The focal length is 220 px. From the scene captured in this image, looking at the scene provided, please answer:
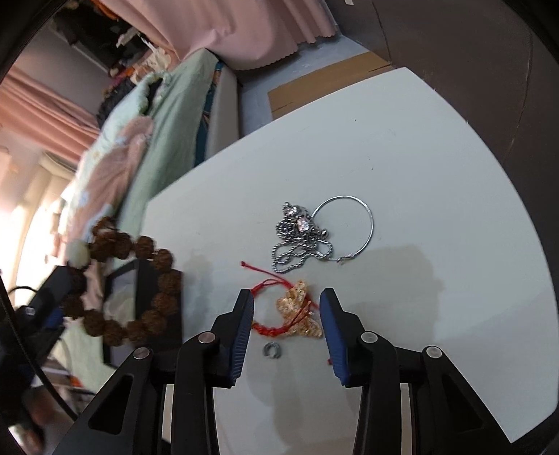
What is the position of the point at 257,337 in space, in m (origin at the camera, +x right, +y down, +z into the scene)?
(-0.017, 0.085, 0.157)

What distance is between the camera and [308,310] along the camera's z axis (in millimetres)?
147

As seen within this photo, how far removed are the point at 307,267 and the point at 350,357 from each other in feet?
0.333

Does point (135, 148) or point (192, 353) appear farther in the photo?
point (135, 148)

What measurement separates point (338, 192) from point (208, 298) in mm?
151

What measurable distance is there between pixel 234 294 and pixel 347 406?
12.9 cm

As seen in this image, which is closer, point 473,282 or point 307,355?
point 473,282

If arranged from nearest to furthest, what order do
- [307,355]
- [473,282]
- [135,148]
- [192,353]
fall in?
[192,353] → [473,282] → [307,355] → [135,148]

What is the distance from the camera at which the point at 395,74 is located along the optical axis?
0.184 metres

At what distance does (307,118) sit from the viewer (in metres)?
0.223

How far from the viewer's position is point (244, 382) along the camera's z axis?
0.478 feet

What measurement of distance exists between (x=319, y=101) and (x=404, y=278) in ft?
0.676

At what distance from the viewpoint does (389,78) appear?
7.35 inches

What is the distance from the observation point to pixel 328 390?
11.6 centimetres

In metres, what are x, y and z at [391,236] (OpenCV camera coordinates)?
(0.076, 0.006, 0.138)

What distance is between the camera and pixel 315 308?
5.76 inches

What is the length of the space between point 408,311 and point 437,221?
0.063m

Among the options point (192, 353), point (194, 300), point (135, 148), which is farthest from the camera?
point (135, 148)

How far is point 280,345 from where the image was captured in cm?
14.7

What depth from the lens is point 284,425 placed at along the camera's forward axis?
0.115 m

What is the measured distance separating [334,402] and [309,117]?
26.0 centimetres

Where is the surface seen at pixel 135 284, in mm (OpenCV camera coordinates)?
(-134, 51, 171)

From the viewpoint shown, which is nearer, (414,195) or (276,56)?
(414,195)
